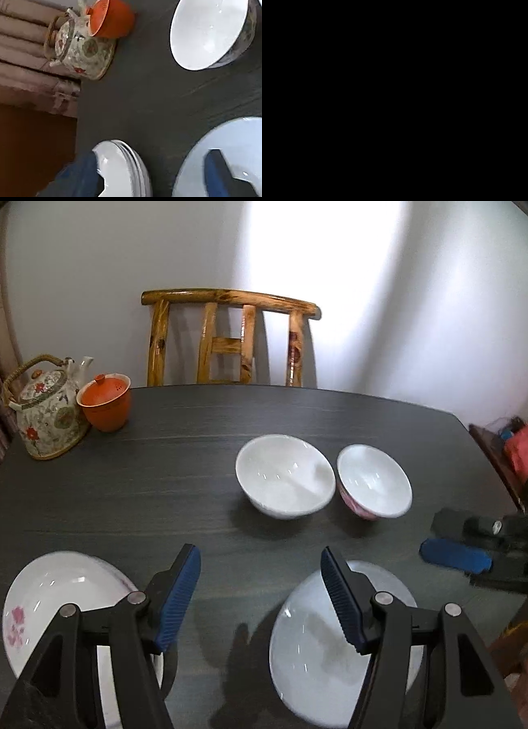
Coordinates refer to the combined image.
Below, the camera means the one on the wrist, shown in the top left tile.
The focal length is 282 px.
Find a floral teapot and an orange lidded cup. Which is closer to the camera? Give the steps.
Floral teapot: pixel (81, 42), depth ≈ 54.7 cm
Orange lidded cup: pixel (111, 17), depth ≈ 49.3 cm
Compare the depths: 49.3 < 54.7
Closer to the camera: orange lidded cup
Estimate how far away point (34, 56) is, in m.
0.95
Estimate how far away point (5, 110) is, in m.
1.03
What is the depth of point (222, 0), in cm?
29.5
